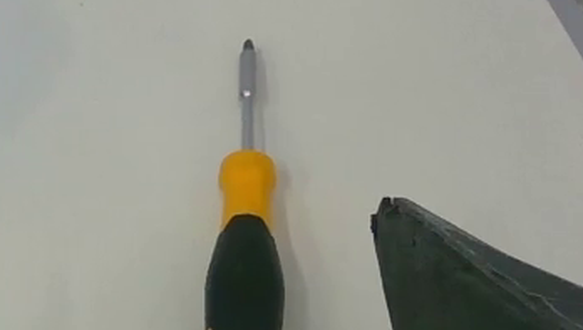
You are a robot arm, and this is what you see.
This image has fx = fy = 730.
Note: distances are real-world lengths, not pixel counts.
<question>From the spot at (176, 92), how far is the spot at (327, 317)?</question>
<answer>14.8 centimeters</answer>
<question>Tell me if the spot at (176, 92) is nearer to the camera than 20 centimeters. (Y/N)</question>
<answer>N</answer>
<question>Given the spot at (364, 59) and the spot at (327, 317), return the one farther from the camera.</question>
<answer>The spot at (364, 59)</answer>
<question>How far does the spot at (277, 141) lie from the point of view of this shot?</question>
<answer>36.5 centimeters</answer>
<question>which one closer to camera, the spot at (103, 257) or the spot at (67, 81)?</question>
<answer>The spot at (103, 257)</answer>
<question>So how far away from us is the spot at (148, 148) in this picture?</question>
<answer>36.1 centimeters</answer>
